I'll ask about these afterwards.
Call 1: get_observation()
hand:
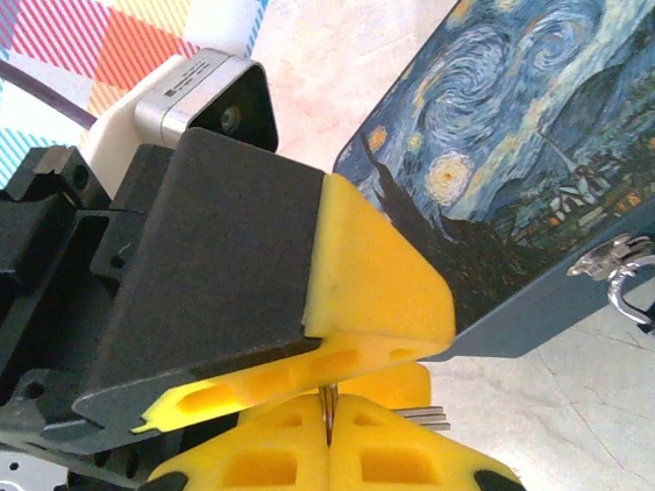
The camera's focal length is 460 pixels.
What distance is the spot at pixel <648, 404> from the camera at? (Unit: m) In this image, the depth of the spot at pixel <648, 404> is roughly 0.188 m.
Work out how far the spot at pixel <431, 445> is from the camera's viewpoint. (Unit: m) The camera is separated from the spot at pixel <431, 445> by 0.070 m.
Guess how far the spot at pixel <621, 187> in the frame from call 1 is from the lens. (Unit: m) Along the camera's viewing axis, the spot at pixel <621, 187> in the frame from call 1 is 0.140 m out.
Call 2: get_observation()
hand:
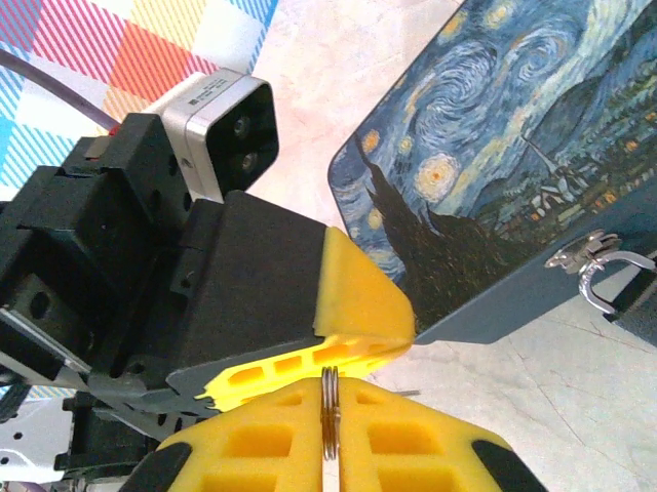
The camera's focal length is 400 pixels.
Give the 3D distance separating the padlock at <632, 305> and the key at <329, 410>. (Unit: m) Taking depth into account, the padlock at <632, 305> and the key at <329, 410> are 0.147 m apart.
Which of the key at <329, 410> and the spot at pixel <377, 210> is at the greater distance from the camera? Of the key at <329, 410> and the spot at pixel <377, 210>, the one with the larger depth is the spot at pixel <377, 210>.
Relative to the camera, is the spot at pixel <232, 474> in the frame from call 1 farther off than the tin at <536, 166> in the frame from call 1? no
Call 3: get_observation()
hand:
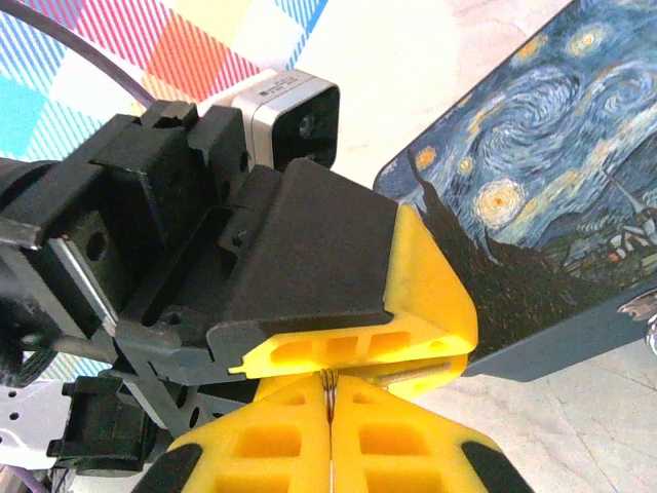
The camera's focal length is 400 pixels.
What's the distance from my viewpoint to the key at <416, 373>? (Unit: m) The key at <416, 373> sits 0.111 m from the camera.
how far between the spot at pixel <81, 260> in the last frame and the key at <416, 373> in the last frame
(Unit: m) The spot at pixel <81, 260> in the last frame and the key at <416, 373> in the last frame are 0.086 m apart.
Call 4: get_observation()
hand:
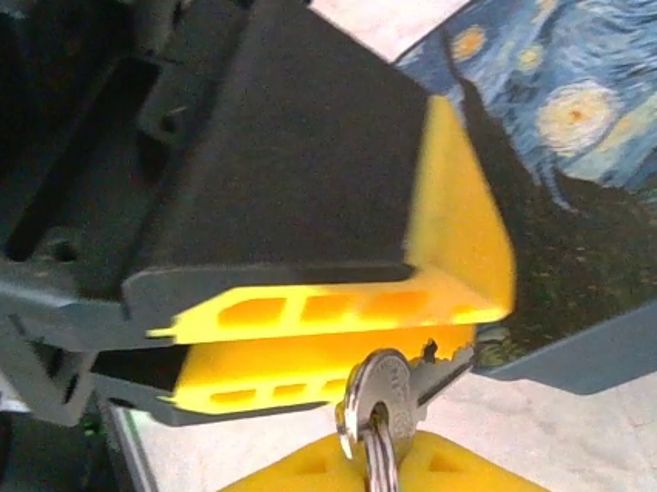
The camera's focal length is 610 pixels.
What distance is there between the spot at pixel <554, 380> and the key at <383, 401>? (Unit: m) The key at <383, 401> lies at a distance from the spot at pixel <554, 380> of about 0.123 m.
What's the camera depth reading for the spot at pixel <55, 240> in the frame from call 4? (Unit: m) From where the picture was taken, the spot at pixel <55, 240> in the frame from call 4 is about 0.079 m away.
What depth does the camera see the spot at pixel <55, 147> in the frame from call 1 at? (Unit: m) The spot at pixel <55, 147> in the frame from call 1 sits 0.103 m from the camera.
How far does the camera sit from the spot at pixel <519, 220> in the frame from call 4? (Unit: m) From where the picture was taken, the spot at pixel <519, 220> in the frame from call 4 is about 0.172 m away.
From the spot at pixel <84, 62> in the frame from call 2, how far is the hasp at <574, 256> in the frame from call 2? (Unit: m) Taking depth into account, the spot at pixel <84, 62> in the frame from call 2 and the hasp at <574, 256> in the frame from call 2 are 0.607 m apart.
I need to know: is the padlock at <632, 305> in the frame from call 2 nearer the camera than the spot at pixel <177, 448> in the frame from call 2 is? no
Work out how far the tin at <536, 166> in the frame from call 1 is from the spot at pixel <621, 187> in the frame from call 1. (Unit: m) The estimated distance from the spot at pixel <621, 187> in the frame from call 1 to the tin at <536, 166> in the frame from call 1 is 0.030 m.
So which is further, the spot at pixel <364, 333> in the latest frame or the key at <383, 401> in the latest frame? As for the spot at pixel <364, 333> in the latest frame and the key at <383, 401> in the latest frame, the farther away is the spot at pixel <364, 333> in the latest frame.
